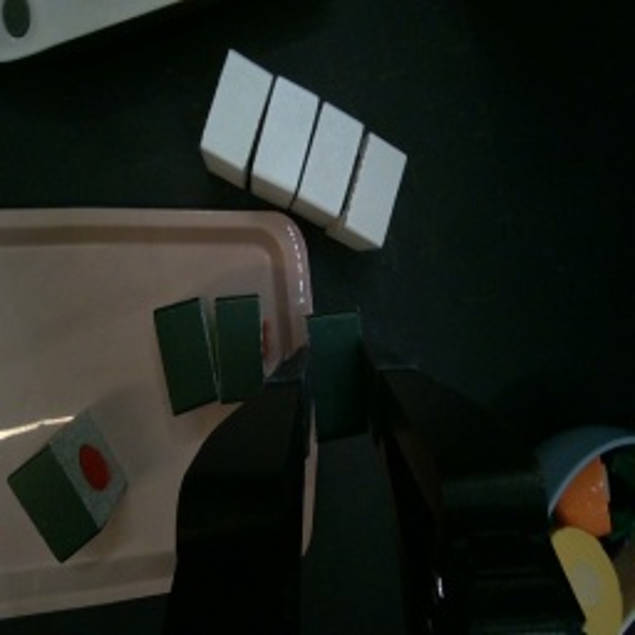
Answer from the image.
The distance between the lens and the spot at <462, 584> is 2.7 in.
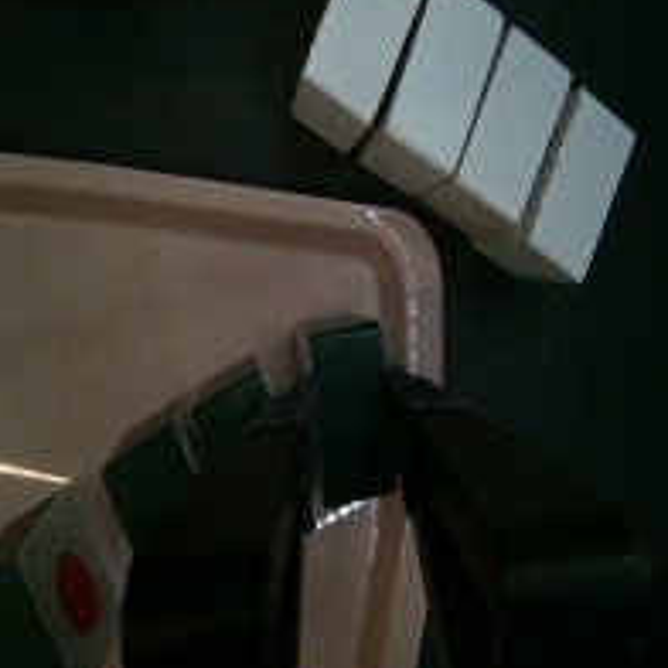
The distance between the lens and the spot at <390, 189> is 6.4 in.
